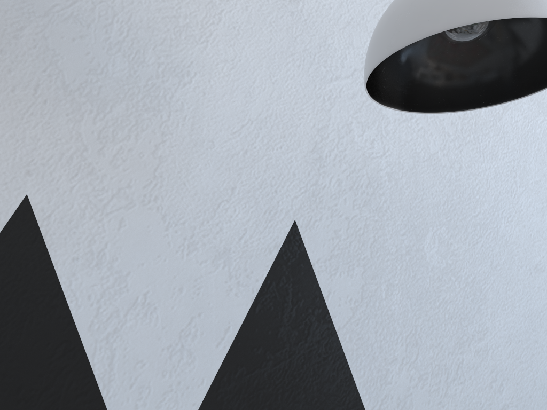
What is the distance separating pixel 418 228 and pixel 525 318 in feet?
0.75

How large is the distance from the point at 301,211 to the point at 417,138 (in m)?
0.23

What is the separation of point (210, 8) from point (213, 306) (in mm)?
389

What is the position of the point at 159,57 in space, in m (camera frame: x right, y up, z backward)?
(-0.14, 0.19, -0.60)

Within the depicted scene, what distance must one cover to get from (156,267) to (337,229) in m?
0.24

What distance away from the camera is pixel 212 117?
0.61 meters

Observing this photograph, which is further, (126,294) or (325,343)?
(325,343)

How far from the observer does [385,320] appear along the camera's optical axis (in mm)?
650

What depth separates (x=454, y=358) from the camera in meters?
0.68

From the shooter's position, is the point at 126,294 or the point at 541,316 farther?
the point at 541,316

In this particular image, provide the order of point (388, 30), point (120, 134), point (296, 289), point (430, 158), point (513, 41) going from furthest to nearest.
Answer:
1. point (430, 158)
2. point (296, 289)
3. point (120, 134)
4. point (513, 41)
5. point (388, 30)

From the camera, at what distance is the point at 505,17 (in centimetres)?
35

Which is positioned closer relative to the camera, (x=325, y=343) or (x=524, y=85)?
(x=524, y=85)

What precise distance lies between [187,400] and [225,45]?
449 millimetres

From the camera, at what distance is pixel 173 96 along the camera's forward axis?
596 millimetres

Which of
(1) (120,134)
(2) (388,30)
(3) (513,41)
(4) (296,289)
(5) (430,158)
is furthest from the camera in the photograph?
(5) (430,158)

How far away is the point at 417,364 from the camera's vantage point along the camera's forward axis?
0.66 metres

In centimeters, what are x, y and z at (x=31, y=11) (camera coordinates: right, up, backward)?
(-28, 23, -55)

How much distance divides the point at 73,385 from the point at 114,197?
0.69ft

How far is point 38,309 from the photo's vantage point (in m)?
0.51

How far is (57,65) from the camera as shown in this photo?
1.82 ft

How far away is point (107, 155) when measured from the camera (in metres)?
0.56

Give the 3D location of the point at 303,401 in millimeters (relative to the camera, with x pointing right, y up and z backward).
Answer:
(38, -243, -595)
